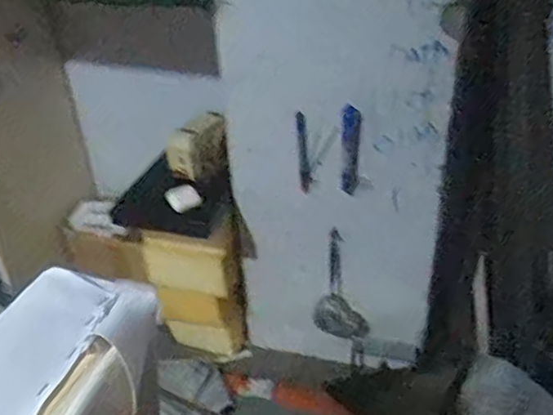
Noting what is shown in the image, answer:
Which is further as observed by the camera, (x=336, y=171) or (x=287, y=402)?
(x=287, y=402)

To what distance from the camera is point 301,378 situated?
3.508 ft

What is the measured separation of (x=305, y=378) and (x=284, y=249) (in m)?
0.246

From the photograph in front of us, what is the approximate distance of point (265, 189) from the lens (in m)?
0.930

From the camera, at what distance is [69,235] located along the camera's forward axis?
4.082 feet

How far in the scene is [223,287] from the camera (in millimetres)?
1015

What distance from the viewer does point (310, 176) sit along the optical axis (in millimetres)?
893

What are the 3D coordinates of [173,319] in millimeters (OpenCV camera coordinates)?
(-182, 199, 1090)

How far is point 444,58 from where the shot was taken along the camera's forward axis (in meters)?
0.749

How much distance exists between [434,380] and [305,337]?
23.7 centimetres

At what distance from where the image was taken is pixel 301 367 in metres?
1.081

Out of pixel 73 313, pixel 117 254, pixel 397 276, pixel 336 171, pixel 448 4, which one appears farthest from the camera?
pixel 117 254

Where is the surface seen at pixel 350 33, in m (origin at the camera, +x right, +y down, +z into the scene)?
(0.101, -0.239, 0.840)

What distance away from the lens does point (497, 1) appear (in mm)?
711

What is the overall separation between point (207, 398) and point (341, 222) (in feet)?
1.193

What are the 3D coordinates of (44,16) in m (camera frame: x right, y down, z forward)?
(-0.386, -0.318, 1.032)

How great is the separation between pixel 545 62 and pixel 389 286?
42.8cm

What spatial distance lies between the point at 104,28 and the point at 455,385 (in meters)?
0.837

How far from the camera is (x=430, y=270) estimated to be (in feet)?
3.190

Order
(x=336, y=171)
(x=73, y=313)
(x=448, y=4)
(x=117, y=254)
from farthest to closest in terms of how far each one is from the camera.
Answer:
(x=117, y=254) → (x=336, y=171) → (x=448, y=4) → (x=73, y=313)

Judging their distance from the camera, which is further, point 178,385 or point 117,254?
point 117,254

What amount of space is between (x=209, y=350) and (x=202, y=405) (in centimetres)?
12.9
